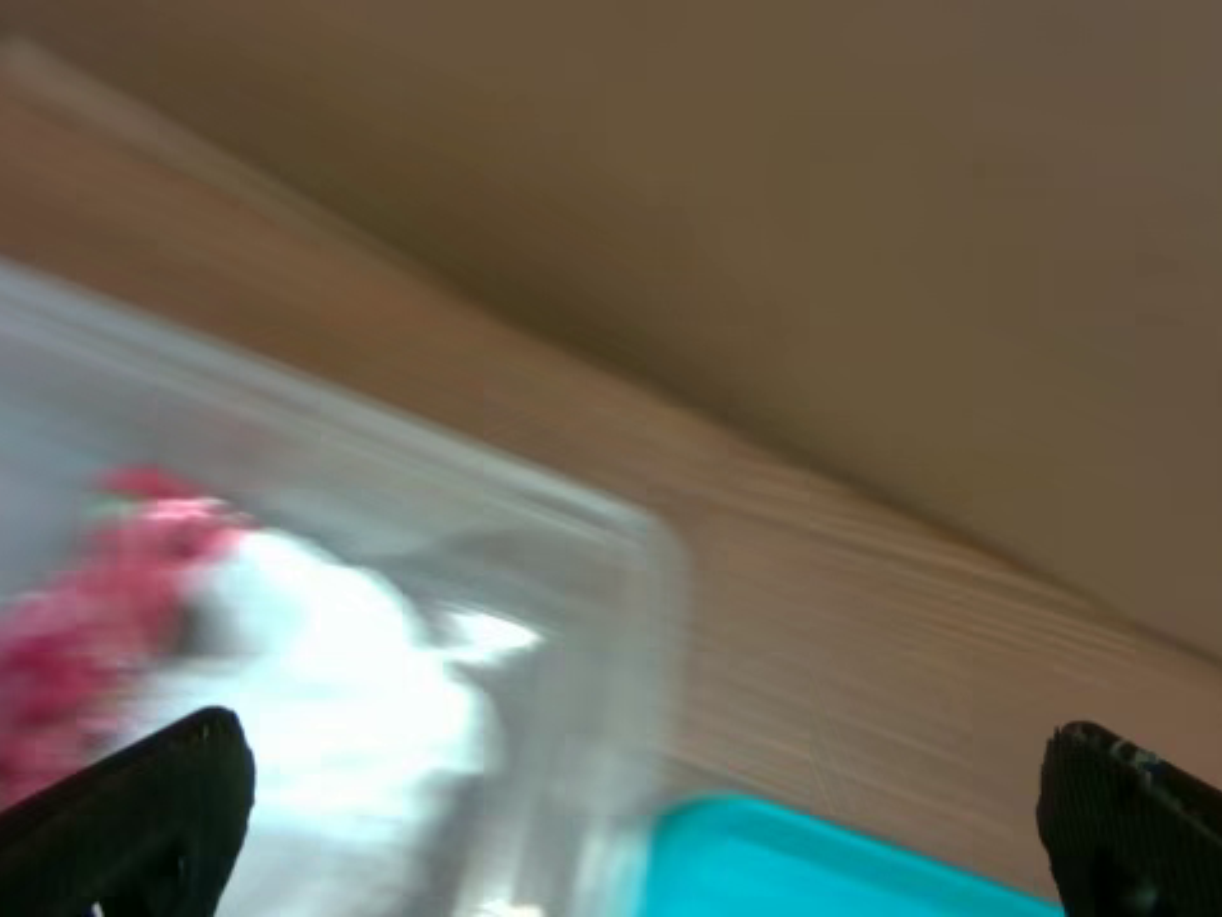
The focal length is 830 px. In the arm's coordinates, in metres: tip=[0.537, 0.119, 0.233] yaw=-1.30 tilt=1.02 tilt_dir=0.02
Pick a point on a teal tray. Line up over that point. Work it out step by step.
Teal tray: pixel (752, 857)
Going straight down, the gripper lands at: (399, 859)
Error right in the image ≈ 0.141 m
Error up in the image ≈ 0.008 m
Image right, in the arm's axes = (cos(yaw), sin(yaw)) = (cos(-1.30), sin(-1.30)) = (0.267, -0.964)
Image up, in the arm's axes = (-sin(yaw), cos(yaw)) = (0.964, 0.267)
Move = error right · image right + error up · image up = 0.141 · (0.267, -0.964) + 0.008 · (0.964, 0.267) = (0.045, -0.134) m
Goal = tip + move = (0.537, 0.119) + (0.045, -0.134) = (0.582, -0.015) m
Distance to move = √(0.045² + (-0.134)²) = 0.141 m
Already lined up (within 0.02 m)? 0.141 ≥ 0.02, so no
